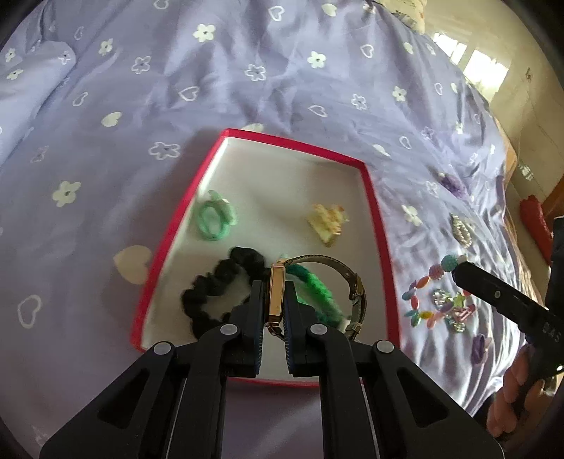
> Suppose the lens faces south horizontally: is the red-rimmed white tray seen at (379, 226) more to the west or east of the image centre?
west
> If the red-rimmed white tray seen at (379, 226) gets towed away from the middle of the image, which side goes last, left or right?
left
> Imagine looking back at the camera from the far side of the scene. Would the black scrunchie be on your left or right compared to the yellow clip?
right
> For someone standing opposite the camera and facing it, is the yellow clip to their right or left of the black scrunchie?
left
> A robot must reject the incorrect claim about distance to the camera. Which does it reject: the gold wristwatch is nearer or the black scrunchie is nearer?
the black scrunchie is nearer
